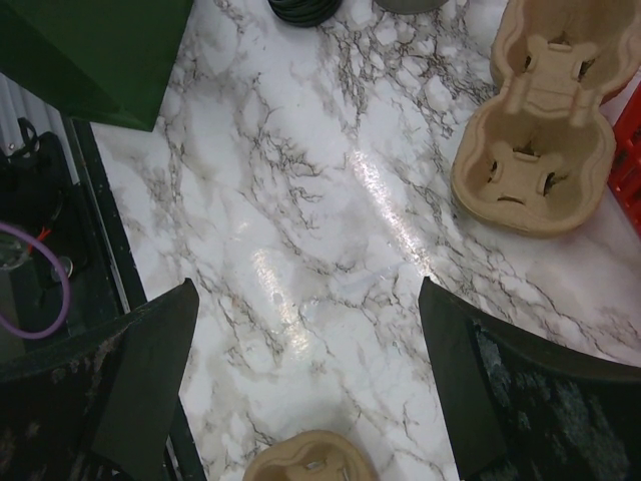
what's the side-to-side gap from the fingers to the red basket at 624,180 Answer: Seen from the wrist camera, the red basket at 624,180 is offset from the fingertips by 9.3 in to the right.
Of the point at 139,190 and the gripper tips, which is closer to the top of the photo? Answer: The point at 139,190 is closer to the top edge than the gripper tips.
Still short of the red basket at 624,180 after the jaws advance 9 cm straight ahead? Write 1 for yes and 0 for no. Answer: 1
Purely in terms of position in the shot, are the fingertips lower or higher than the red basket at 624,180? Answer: In the shot, the fingertips appear lower than the red basket at 624,180.
